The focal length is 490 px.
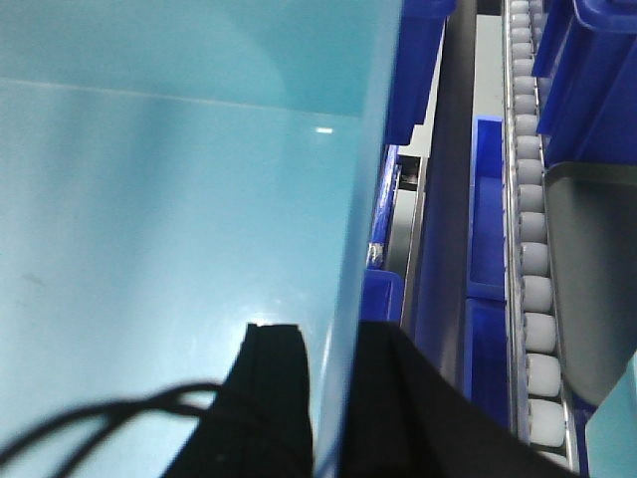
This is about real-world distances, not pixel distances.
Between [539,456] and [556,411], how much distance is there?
0.339 meters

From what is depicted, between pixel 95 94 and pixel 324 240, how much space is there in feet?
0.443

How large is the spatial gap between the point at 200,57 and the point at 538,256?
0.343 meters

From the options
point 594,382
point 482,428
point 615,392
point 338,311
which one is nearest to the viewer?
point 482,428

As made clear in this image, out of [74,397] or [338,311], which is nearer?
[338,311]

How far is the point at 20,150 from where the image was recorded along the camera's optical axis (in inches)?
8.97

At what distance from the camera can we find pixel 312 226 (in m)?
0.224

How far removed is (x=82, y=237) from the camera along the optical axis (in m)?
0.218

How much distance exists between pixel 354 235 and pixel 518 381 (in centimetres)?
32.5

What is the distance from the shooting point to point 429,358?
0.351m

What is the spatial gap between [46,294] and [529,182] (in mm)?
448

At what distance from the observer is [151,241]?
21.4 cm

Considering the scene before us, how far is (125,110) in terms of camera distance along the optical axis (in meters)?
0.240

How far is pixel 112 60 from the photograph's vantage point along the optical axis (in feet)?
0.813

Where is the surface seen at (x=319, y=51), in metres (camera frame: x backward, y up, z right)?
(-0.226, 0.079, 0.002)

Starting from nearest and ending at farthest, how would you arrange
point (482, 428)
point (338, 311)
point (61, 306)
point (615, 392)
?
point (482, 428)
point (338, 311)
point (61, 306)
point (615, 392)

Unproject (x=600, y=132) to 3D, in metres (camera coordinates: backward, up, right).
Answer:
(-0.465, 0.085, 0.268)

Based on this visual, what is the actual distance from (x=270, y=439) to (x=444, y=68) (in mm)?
503

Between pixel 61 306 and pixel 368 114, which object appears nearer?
pixel 368 114

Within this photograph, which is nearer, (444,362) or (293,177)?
(293,177)

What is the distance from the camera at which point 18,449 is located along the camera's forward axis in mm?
237

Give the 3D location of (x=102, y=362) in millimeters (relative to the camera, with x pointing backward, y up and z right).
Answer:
(-235, -66, -101)

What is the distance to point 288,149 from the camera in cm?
23.4
